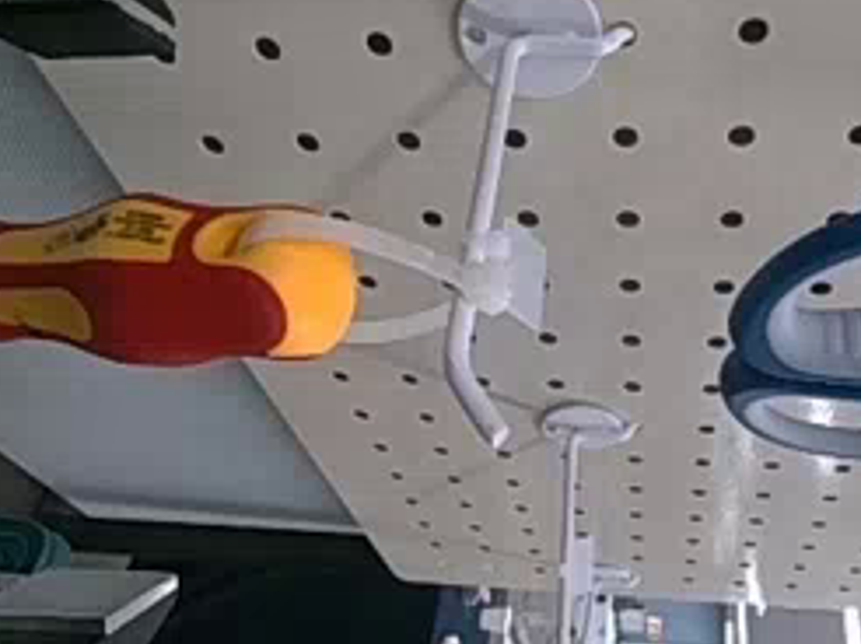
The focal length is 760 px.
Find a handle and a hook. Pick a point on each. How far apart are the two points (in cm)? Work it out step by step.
Handle: at (124, 274), depth ≈ 12.5 cm
Hook: at (488, 169), depth ≈ 14.6 cm
Gap across the image ≈ 6.2 cm
Depth gap = 14.6 - 12.5 = 2.1 cm
Total distance = sqrt(gap across the image^2 + depth gap^2) = sqrt(6.2^2 + 2.1^2) = 6.5 cm
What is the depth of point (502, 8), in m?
0.17
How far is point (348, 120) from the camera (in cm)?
20.0
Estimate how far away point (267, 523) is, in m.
0.53
